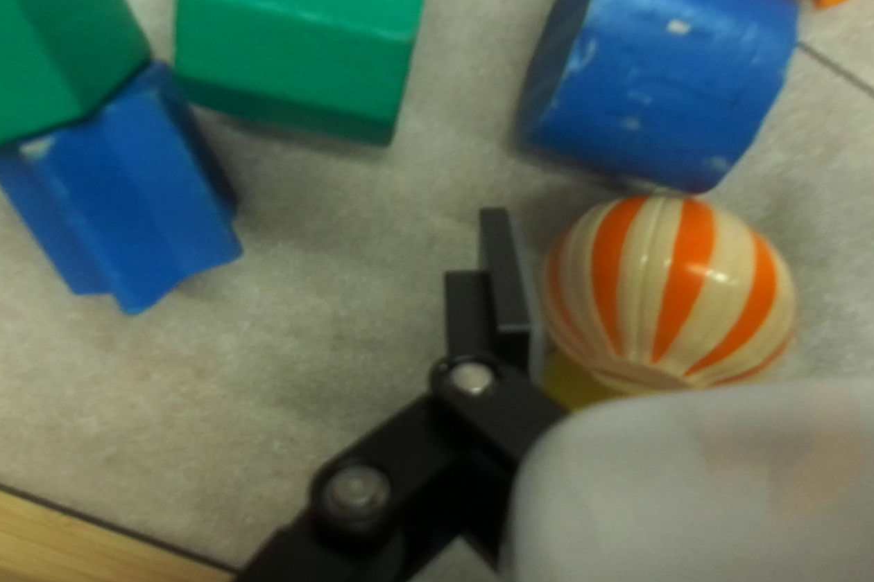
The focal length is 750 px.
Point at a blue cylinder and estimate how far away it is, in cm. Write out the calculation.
Position in the image: (661, 59)
Opposite edges: (545, 26), (766, 114)
Size in the image = sqrt((766 - 545)**2 + (114 - 26)**2) = 238 px
Physical size ~ 4.6 cm
Depth = focal length * physical size / size in the image = 750 * 4.6 / 238 = 14.5 cm
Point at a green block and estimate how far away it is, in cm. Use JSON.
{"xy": [302, 25], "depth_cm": 12.5}
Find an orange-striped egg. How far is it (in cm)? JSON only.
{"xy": [669, 289], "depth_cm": 14.4}
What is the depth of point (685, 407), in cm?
8.0
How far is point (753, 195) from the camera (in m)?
0.182
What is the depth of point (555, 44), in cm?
14.7
